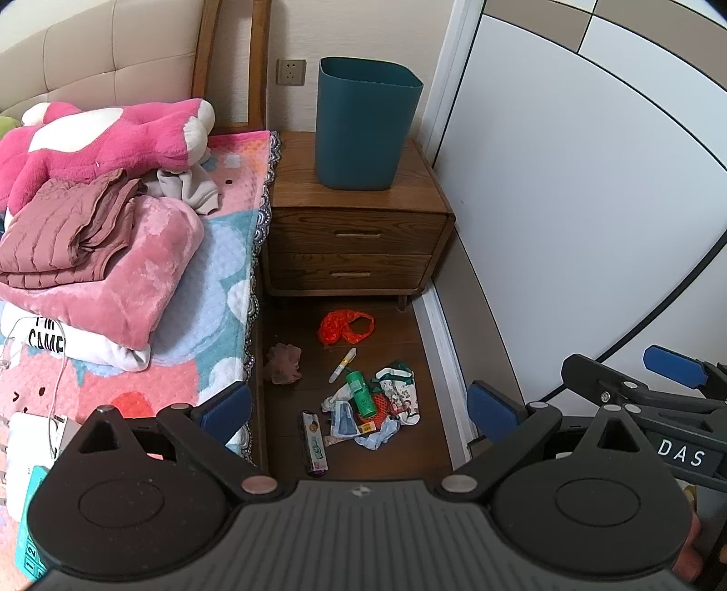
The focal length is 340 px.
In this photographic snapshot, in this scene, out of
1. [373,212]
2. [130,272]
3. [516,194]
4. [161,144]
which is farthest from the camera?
[373,212]

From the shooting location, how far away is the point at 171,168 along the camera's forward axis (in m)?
0.57

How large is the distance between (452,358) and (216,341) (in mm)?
699

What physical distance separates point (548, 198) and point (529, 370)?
13.71 inches

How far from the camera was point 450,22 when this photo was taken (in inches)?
27.34

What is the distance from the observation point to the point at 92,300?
0.38 metres

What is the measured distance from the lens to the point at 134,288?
41.6 centimetres

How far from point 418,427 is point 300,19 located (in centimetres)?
119.0

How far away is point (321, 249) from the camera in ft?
2.85

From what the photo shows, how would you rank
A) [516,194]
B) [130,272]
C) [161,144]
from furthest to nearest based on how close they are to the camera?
[516,194], [161,144], [130,272]

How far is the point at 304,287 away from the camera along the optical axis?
99.1 cm

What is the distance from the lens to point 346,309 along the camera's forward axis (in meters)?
1.09

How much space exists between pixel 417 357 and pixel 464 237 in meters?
0.41

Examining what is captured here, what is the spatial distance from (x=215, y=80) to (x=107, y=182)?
0.46 metres

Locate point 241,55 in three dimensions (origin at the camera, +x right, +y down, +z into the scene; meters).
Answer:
(-0.303, -0.635, 0.667)

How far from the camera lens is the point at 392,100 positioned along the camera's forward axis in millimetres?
594

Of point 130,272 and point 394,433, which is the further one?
point 394,433

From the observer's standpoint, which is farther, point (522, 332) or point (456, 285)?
point (456, 285)

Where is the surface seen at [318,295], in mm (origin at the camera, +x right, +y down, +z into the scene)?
(-124, -22, 1028)

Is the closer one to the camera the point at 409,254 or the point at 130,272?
the point at 130,272

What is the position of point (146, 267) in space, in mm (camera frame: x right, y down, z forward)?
(-320, -54, 438)

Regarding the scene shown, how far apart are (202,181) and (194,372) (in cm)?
41.7

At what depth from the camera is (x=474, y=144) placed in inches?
31.58
